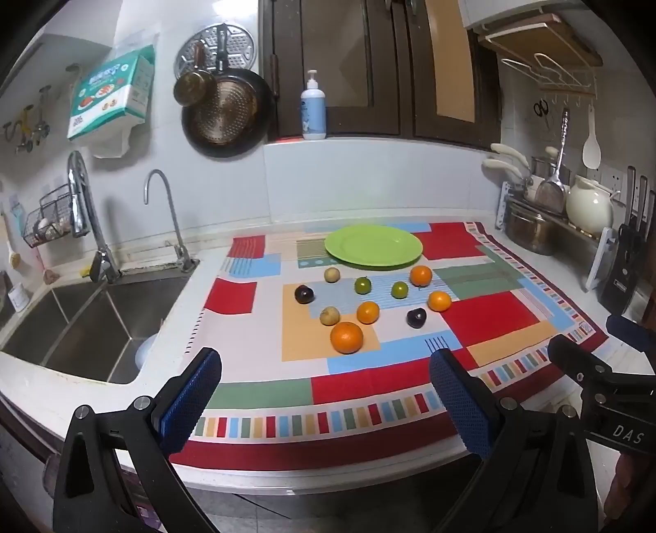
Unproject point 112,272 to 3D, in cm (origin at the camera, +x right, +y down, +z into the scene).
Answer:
(-60.7, -1.5, 52.8)

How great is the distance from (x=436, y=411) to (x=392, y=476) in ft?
0.283

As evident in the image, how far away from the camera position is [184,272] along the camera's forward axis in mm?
545

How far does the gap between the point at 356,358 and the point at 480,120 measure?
2.694 ft

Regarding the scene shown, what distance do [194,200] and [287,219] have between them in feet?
0.834

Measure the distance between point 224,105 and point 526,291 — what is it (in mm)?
754

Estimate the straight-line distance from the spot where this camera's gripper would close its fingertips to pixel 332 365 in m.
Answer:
0.176

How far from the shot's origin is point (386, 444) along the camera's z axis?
7.79 inches

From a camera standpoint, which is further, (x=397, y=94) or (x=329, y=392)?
(x=397, y=94)

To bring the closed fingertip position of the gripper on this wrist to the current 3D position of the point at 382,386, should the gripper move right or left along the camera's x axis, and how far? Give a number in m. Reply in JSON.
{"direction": "right", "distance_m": 0.065}

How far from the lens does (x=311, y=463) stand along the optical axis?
0.607 ft

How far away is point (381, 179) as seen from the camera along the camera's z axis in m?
0.607

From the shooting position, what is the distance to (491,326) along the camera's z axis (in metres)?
0.325

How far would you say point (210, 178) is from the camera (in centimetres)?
55.1

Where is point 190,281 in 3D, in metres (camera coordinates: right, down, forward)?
(-0.285, 0.007, 0.481)

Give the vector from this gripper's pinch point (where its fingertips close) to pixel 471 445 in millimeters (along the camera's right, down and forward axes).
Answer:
(49, 21, -71)

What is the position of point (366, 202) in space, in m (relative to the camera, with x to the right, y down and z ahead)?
(0.109, -0.199, 0.637)

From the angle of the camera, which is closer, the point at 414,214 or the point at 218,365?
the point at 218,365

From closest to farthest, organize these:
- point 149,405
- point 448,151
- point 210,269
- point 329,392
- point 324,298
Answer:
point 149,405 < point 329,392 < point 324,298 < point 210,269 < point 448,151

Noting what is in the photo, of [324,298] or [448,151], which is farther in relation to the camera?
[448,151]

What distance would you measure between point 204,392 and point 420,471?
21.9 centimetres

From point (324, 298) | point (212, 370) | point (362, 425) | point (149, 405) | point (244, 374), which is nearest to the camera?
point (149, 405)

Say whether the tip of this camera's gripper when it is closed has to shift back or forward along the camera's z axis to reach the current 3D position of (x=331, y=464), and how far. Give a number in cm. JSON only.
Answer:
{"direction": "forward", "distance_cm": 5.3}

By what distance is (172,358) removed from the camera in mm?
297

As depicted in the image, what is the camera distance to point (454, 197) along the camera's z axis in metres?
0.652

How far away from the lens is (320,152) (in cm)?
55.7

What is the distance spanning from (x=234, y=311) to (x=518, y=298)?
1.701 ft
